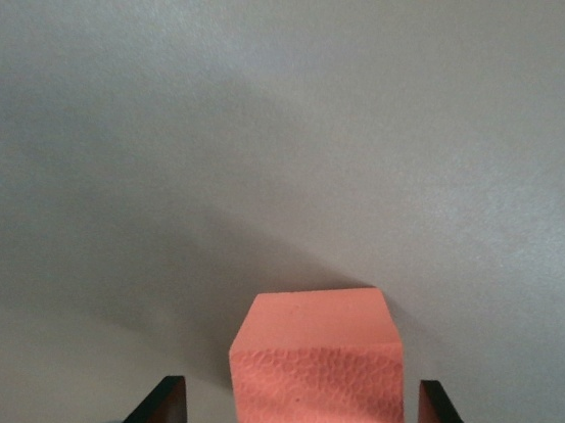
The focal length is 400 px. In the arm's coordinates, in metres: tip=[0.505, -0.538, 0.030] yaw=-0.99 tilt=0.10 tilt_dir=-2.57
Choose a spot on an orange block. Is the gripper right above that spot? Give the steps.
Orange block: at (317, 388)
Going straight down, the gripper lands at: (303, 399)
Offset right in the image ≈ 0.007 m
Offset up in the image ≈ 0.022 m
Image right, in the arm's axes = (cos(yaw), sin(yaw)) = (cos(-0.99), sin(-0.99)) = (0.549, -0.836)
Image up, in the arm's axes = (-sin(yaw), cos(yaw)) = (0.836, 0.549)
Move = offset right × image right + offset up × image up = 0.007 × (0.549, -0.836) + 0.022 × (0.836, 0.549) = (0.022, 0.006) m
New position = tip + move = (0.505, -0.538) + (0.022, 0.006) = (0.527, -0.532) m
Distance to move = √(0.022² + 0.006²) = 0.023 m
Lined up (within 0.02 m)? 0.023 ≥ 0.02, so no
